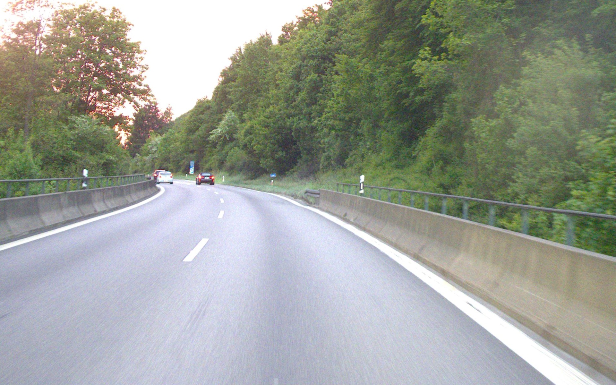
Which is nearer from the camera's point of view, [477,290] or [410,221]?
[477,290]

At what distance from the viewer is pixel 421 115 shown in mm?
67280

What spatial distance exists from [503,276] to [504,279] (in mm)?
112

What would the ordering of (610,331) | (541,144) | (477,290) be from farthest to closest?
1. (541,144)
2. (477,290)
3. (610,331)

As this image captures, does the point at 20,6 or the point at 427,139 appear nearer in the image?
the point at 427,139

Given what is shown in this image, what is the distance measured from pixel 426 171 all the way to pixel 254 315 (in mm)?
43670

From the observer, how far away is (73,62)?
73426 millimetres

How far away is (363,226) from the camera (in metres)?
29.6

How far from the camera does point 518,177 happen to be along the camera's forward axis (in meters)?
38.6

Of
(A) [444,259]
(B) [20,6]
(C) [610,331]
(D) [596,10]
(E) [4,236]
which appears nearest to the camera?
(C) [610,331]

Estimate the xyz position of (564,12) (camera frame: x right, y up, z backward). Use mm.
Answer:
(11037, 7489, -46917)

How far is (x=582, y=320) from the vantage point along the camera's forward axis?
31.9ft

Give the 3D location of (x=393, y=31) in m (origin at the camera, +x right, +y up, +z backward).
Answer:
(5.21, 9.30, -65.48)

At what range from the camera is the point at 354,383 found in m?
8.01

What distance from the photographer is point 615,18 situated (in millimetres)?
49085

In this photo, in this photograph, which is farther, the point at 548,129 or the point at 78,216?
the point at 548,129

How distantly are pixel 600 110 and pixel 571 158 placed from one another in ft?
6.49

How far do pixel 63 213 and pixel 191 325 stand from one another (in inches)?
735

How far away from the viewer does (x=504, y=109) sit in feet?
153

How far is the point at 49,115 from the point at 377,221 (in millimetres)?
50205

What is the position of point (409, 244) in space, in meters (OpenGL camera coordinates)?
(2.08, -1.10, -21.99)

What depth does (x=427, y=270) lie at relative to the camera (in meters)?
17.1

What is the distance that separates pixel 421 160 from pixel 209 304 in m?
53.9
